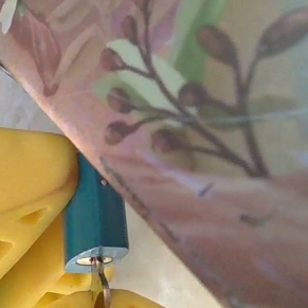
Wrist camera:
**Does the camera see the spot at (x=127, y=270) at a greater distance than the key at (x=100, y=306)? Answer yes or no.**
yes

**What distance separates the spot at (x=122, y=267) from the camera? (in meters) Tell me briefly.**
The spot at (x=122, y=267) is at a depth of 0.169 metres.

**From this vantage point, how far off is the spot at (x=196, y=297)? (in meters) Answer in a sentence.**
In this image, the depth of the spot at (x=196, y=297) is roughly 0.141 metres.

**How far off is the spot at (x=90, y=222) from whoever took this picture? (in meters) Tell me briefly.**
The depth of the spot at (x=90, y=222) is 0.094 metres.

**What is the distance between the camera and the spot at (x=118, y=300)? (in meters) Answer in a sentence.**
From the lens, the spot at (x=118, y=300) is about 0.084 metres away.

**I'm wondering how far the spot at (x=122, y=267) is from the key at (x=100, y=306). (in meters) Answer in a sentence.**
The actual distance between the key at (x=100, y=306) and the spot at (x=122, y=267) is close to 0.088 metres.

**Can you tell how far the spot at (x=101, y=159) is from the camera? (in meters) Answer in a sentence.**
The spot at (x=101, y=159) has a depth from the camera of 0.074 metres.

**how far between the spot at (x=22, y=199) and the spot at (x=118, y=300)
(in meters) Answer in a sentence.**
The Euclidean distance from the spot at (x=22, y=199) to the spot at (x=118, y=300) measures 0.029 metres.

